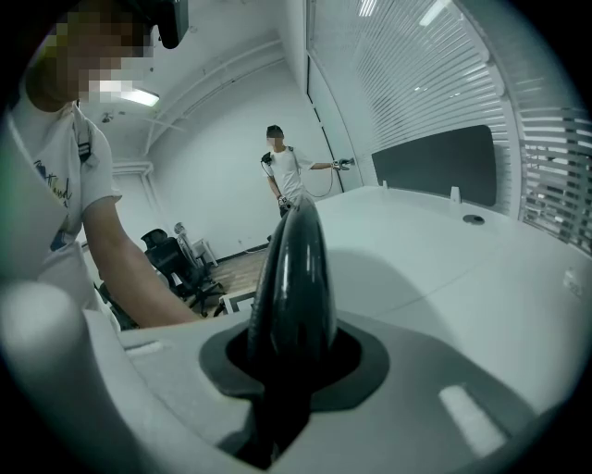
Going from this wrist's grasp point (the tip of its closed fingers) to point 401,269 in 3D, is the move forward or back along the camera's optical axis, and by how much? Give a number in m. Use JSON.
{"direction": "forward", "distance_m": 0.122}

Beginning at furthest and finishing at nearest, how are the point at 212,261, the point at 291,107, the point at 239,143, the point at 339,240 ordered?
the point at 212,261 → the point at 239,143 → the point at 291,107 → the point at 339,240

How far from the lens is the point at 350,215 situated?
0.611 meters

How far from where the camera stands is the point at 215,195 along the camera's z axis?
2.499m

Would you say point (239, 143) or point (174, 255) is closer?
point (174, 255)

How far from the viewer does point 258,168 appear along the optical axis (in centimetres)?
230.0

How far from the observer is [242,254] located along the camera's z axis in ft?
9.656

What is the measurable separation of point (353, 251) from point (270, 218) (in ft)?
7.900

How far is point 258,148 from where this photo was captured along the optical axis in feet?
7.147

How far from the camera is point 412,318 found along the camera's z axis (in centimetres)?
14.4

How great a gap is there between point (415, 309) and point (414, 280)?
59 mm

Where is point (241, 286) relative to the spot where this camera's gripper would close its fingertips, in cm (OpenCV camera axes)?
(-79.5, 63.2, 172.9)

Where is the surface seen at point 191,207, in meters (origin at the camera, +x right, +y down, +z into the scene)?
(-2.338, -0.662, 2.591)

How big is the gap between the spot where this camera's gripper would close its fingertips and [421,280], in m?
0.231

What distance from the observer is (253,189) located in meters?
2.443

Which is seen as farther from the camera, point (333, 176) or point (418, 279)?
point (333, 176)

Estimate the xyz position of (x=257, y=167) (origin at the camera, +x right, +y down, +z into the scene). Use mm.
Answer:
(-737, -1272, 2295)

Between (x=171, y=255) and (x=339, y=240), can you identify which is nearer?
(x=339, y=240)

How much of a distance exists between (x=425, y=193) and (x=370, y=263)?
0.532 m

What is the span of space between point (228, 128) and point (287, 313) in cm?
315.8

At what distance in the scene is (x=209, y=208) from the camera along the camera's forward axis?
102.09 inches

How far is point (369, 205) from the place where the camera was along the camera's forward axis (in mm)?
649

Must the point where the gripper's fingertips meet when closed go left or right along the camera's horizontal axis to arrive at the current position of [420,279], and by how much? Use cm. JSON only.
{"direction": "right", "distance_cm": 21.5}

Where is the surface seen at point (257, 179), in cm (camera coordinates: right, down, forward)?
(-74.7, -107.1, 237.5)

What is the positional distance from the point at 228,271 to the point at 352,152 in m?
2.706

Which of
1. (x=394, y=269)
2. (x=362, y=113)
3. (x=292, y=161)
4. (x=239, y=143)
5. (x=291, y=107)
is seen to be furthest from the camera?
(x=239, y=143)

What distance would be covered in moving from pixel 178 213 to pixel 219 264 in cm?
155.1
